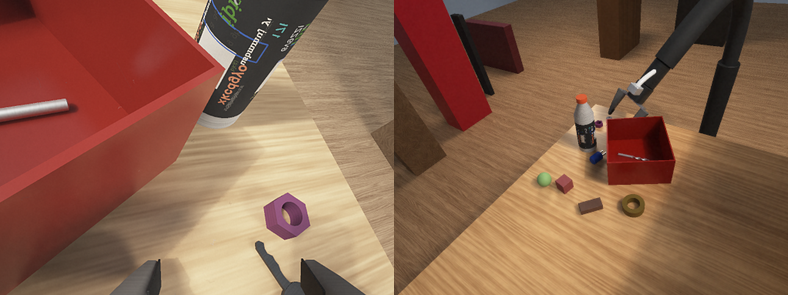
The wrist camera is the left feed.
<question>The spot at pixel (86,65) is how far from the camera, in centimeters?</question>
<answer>Roughly 17.9 cm.</answer>
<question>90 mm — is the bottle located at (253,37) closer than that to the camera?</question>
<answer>No.</answer>
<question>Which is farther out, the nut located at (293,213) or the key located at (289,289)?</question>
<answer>The nut.</answer>
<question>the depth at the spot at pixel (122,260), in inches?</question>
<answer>Roughly 5.3 in.</answer>
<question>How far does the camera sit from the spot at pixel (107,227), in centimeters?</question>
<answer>Roughly 14.0 cm.</answer>
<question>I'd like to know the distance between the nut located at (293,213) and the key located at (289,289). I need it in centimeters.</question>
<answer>Roughly 4.9 cm.</answer>
